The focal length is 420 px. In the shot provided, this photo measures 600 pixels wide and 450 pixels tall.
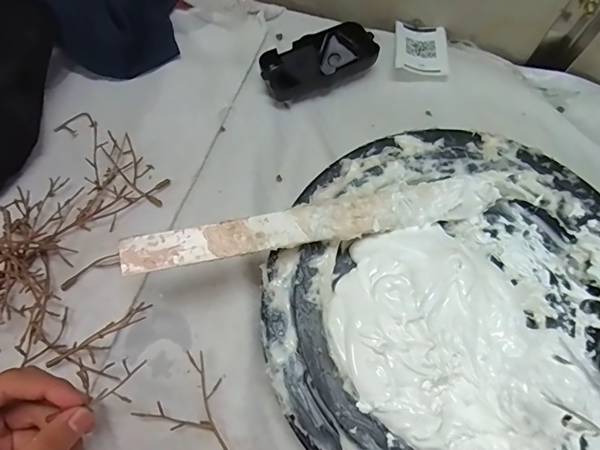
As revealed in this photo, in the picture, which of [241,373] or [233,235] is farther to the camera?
[241,373]

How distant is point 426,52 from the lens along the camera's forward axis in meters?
0.41

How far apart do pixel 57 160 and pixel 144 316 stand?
6.66 inches

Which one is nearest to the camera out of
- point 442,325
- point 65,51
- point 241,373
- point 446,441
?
point 446,441

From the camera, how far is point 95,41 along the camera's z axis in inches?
16.44

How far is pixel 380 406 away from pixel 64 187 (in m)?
0.31

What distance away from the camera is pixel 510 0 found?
38.9cm

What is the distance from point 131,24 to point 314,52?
18.4 centimetres

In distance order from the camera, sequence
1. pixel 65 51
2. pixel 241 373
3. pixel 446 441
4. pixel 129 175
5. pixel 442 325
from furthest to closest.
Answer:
pixel 65 51
pixel 129 175
pixel 241 373
pixel 442 325
pixel 446 441

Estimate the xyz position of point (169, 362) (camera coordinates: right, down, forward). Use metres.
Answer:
(-0.098, 0.103, 0.313)

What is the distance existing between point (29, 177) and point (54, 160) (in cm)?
2.5

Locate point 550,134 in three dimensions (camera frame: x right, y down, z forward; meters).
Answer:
(0.228, -0.082, 0.381)

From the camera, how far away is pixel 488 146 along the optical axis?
330mm

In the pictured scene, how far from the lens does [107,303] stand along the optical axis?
325mm

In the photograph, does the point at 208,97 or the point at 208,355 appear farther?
the point at 208,97

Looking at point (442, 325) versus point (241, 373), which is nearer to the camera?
point (442, 325)

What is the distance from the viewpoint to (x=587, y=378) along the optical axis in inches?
10.51

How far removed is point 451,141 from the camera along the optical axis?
13.11 inches

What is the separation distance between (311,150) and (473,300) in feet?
0.60

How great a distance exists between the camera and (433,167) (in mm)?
324

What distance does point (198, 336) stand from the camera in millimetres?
319

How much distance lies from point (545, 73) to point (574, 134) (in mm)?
74

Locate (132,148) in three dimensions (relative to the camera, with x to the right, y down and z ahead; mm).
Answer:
(-150, -68, 373)
